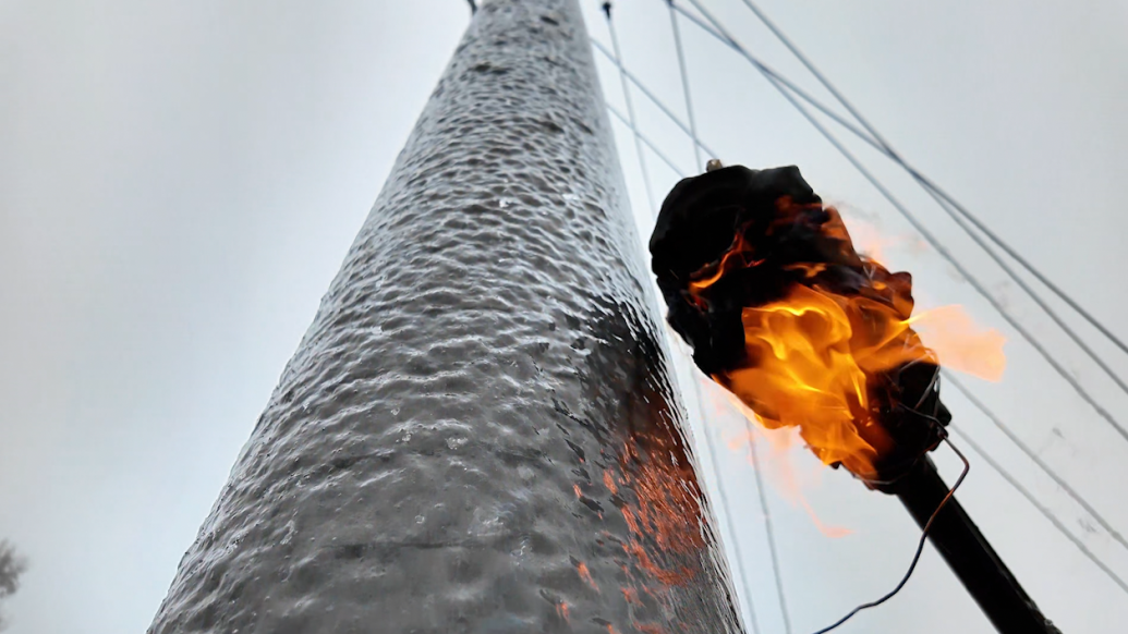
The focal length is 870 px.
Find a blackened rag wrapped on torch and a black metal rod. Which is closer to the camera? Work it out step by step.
Blackened rag wrapped on torch: pixel (821, 294), depth ~ 49.1 cm
Black metal rod: pixel (970, 552), depth ~ 63.1 cm
Depths: 49.1 < 63.1
Closer: blackened rag wrapped on torch
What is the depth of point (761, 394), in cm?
52.9
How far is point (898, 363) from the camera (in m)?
0.533
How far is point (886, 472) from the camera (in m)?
0.577
